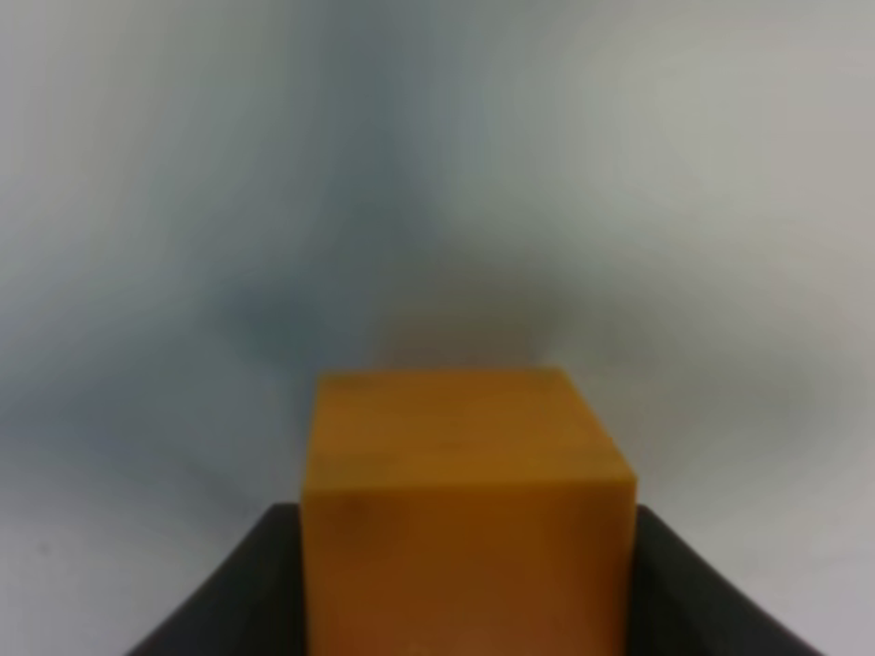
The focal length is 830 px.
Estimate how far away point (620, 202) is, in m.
0.138
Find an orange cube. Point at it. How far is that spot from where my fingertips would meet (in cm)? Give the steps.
Where the fingertips would meet: pixel (467, 535), depth ≈ 12.4 cm
Orange cube: pixel (469, 498), depth ≈ 9.7 cm
Forward = object depth − fingertip depth = 9.7 − 12.4 = -2.7 cm
Right of the fingertips ≈ -0.1 cm
Down from the fingertips ≈ -1.1 cm
Straight-line distance = √(forward² + right² + down²) = √((-2.7)² + (-0.1)² + (-1.1)²) = 2.9 cm
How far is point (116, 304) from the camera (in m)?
0.138
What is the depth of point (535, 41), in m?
0.129
